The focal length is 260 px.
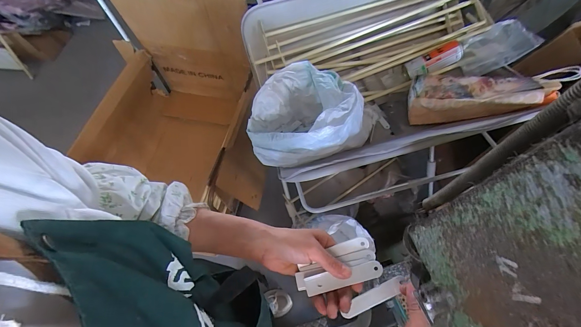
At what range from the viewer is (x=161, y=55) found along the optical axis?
1.381 meters

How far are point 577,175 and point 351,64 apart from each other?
2.927 feet

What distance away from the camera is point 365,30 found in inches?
33.08

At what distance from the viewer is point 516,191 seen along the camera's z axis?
0.085 metres

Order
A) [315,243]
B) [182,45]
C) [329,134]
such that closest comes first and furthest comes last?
[315,243] → [329,134] → [182,45]

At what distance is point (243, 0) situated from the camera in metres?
0.986

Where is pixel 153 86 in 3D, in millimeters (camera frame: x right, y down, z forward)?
(-794, -446, 1491)

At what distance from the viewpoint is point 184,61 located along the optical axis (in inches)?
54.47

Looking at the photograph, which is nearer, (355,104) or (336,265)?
(336,265)

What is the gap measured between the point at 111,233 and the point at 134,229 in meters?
0.024

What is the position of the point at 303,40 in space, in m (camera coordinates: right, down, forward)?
(0.043, -0.413, 0.871)

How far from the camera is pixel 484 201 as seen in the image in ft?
0.327

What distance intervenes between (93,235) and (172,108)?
4.985 feet

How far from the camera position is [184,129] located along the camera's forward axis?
5.170 ft

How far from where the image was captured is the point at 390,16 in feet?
2.828

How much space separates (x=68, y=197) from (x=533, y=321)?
0.967 feet

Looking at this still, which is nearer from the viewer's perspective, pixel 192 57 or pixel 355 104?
pixel 355 104

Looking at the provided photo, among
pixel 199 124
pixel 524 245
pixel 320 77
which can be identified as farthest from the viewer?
pixel 199 124

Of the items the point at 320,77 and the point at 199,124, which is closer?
the point at 320,77

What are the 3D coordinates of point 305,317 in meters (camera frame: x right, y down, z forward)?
(0.067, 0.685, 1.147)

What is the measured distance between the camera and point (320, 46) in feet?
2.777

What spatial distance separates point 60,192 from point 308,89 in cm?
58.0

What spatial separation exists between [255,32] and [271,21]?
0.368 feet
